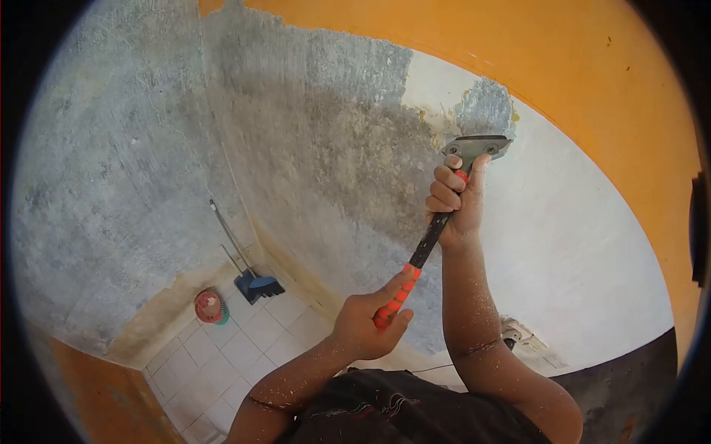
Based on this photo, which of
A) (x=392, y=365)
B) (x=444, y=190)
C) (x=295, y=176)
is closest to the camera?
(x=444, y=190)

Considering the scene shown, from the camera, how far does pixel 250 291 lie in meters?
1.761

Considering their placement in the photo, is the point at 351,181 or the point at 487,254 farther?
the point at 351,181

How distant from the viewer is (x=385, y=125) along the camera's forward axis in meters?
0.375

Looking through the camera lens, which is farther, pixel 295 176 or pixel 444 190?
pixel 295 176

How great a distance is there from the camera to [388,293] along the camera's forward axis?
0.268 meters

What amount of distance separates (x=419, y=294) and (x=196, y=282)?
1669 mm

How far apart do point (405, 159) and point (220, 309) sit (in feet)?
5.959

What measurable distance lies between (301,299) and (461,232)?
71.79 inches

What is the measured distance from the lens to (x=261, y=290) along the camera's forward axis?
180.4 cm

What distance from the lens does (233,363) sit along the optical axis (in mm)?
1439

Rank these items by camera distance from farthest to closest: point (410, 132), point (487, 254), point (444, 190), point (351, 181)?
point (351, 181)
point (487, 254)
point (410, 132)
point (444, 190)

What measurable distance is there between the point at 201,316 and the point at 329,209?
150.3cm

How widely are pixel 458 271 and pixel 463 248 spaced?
37mm

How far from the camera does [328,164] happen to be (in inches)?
21.97

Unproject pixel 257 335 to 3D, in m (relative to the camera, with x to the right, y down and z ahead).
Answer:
(-0.830, 0.859, 1.575)

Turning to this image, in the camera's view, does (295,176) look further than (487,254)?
Yes

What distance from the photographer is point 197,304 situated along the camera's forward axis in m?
1.376

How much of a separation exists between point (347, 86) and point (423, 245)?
314 mm

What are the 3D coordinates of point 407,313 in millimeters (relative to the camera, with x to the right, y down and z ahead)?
(59, 104, 264)

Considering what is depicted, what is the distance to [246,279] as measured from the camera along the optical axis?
1.809 meters

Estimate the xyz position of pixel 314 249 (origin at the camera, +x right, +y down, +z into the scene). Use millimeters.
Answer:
(-202, 91, 1001)

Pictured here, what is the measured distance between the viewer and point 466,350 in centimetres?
30.2
